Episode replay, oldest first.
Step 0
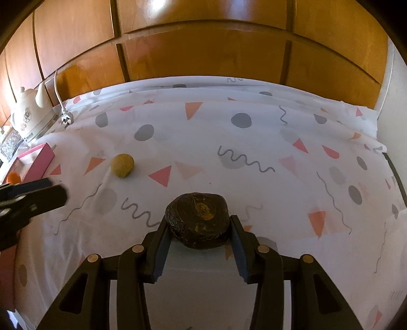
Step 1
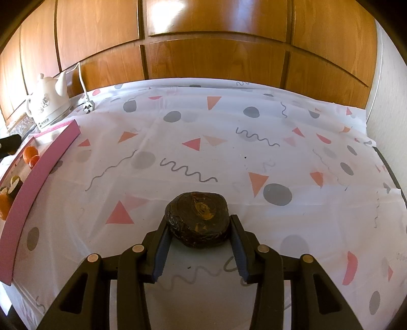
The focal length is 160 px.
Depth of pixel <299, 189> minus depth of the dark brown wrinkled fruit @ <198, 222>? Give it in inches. 1.8
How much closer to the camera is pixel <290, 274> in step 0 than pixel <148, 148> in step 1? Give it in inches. 5.2
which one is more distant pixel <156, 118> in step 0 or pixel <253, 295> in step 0 pixel <156, 118> in step 0
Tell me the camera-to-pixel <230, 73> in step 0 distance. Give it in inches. 11.4
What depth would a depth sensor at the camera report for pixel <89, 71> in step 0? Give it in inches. 11.0
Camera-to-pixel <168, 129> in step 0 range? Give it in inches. 8.2
